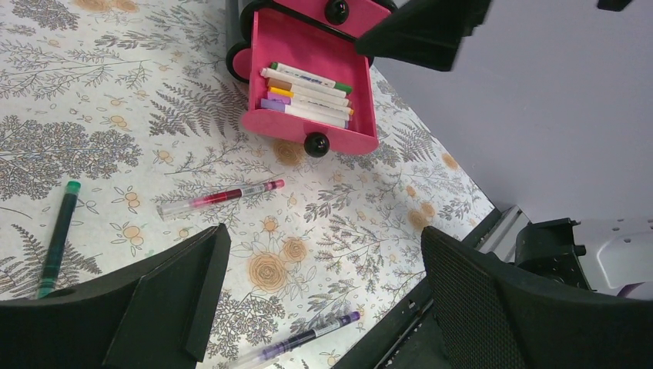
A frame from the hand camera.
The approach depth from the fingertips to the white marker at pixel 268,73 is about 28.6 centimetres.
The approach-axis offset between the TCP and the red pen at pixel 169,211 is 10.0 centimetres.
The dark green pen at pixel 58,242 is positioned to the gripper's left.
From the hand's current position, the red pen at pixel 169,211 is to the left.
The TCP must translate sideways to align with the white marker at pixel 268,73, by 7.2 centimetres left.
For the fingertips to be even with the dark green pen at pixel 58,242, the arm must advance 4.6 centimetres.
